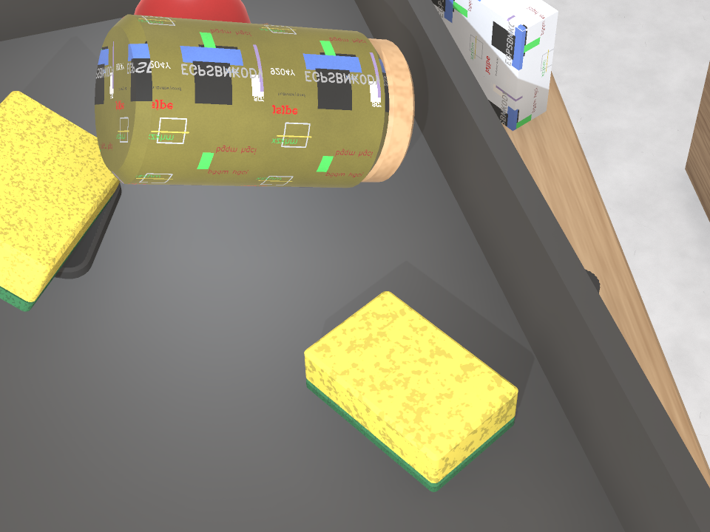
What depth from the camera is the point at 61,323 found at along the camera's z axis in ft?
2.248

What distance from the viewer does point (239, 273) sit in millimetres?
706

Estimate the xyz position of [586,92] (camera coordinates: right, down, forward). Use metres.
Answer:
(0.293, -0.220, 1.736)

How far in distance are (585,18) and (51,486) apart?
4.477 ft

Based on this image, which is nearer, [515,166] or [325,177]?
[515,166]

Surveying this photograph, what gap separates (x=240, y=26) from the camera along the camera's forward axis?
0.678 m

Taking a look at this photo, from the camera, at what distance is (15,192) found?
0.654 m

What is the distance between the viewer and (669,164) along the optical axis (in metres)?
1.646

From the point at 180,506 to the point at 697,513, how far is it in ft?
0.745

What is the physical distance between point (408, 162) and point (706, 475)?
24.3cm

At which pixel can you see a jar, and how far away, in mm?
[250, 104], 658 mm

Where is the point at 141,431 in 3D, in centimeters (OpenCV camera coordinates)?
(-10.0, 7.7, 64.1)

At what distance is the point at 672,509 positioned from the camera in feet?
1.776

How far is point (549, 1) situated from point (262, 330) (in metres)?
1.284

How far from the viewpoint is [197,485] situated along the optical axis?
0.620 metres

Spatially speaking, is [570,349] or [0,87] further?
[0,87]

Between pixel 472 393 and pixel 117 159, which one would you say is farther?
pixel 117 159

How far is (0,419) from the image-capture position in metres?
0.646
